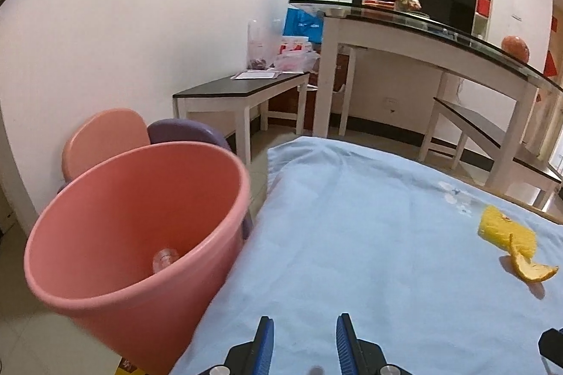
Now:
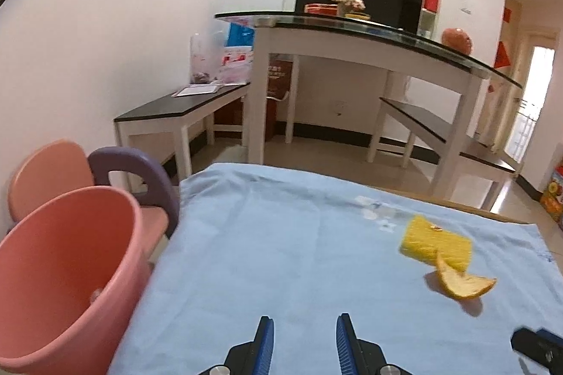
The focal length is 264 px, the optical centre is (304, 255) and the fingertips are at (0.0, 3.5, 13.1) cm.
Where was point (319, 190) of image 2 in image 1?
[406, 171]
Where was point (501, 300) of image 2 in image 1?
[559, 289]
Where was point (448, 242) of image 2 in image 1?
[517, 231]
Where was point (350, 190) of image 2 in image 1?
[432, 175]
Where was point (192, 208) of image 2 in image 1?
[288, 173]
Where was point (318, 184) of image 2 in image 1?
[404, 166]
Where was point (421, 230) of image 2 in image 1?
[495, 217]
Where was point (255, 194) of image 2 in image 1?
[349, 168]
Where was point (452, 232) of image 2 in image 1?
[519, 224]
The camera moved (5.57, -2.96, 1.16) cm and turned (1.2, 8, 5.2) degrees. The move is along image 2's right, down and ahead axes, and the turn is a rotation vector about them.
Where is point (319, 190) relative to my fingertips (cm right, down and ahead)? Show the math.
Same point in image 1: (406, 171)
Lens distortion: too large to triangulate
Depth ≈ 29.9 cm
Right of the camera = (x - centre x) * depth / focal length = (319 - 304) * 29.9 / 264 = 1.7 cm
Down from the camera = (y - centre y) * depth / focal length = (190 - 255) * 29.9 / 264 = -7.4 cm
From the fingertips = (right, down, depth) - fingertips = (1.7, -7.4, 29.9) - (0.0, 3.5, 13.1) = (1.7, -10.9, 16.8) cm
Between the fingers? no
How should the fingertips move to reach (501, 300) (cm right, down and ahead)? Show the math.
Same point in image 1: (559, 289)
Lens distortion: too large to triangulate
Depth ≈ 22.3 cm
Right of the camera ≈ 21.2 cm
Down from the camera ≈ 4.8 cm
From the fingertips = (right, down, depth) - fingertips = (21.2, 4.8, 22.3) - (0.0, 3.5, 13.1) = (21.2, 1.3, 9.2) cm
Between the fingers? no
